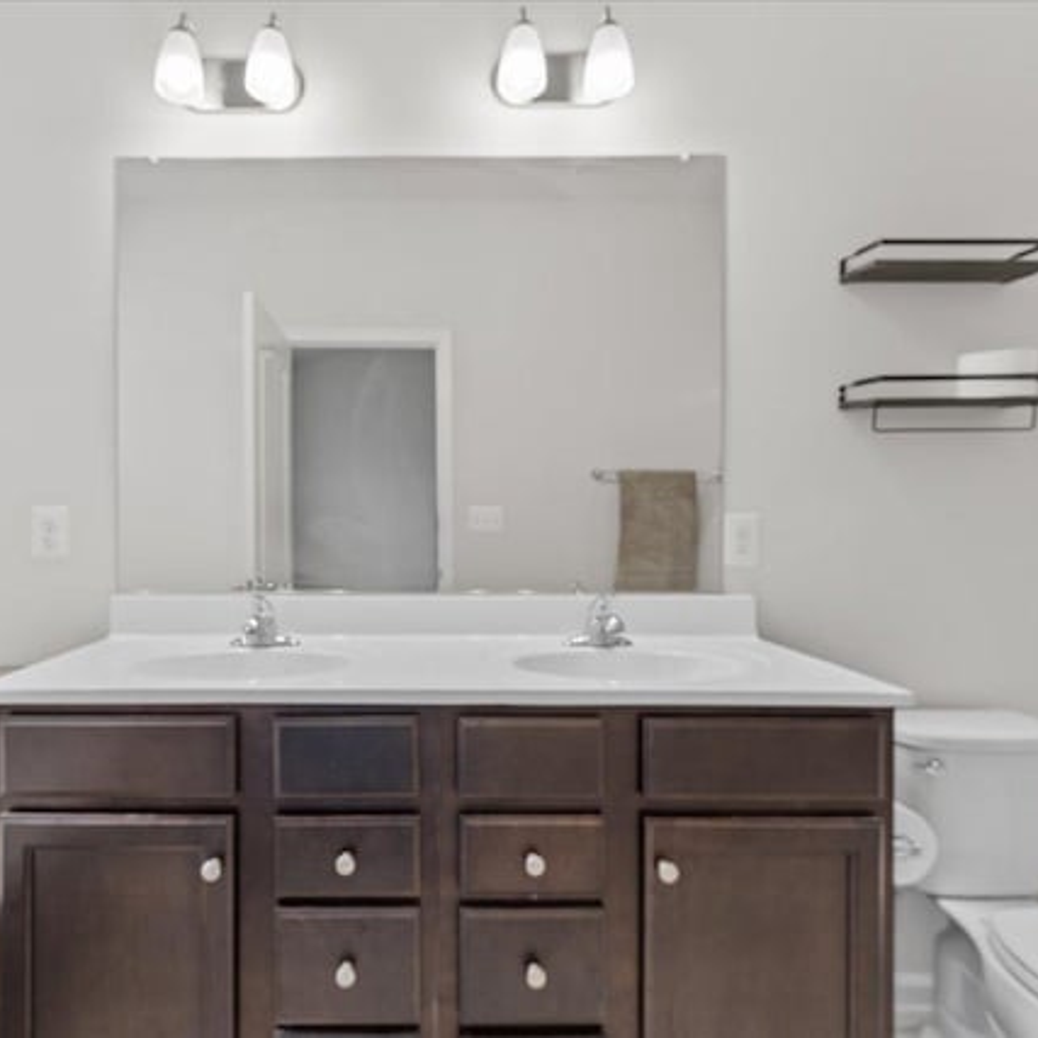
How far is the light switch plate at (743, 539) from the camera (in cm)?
195.6
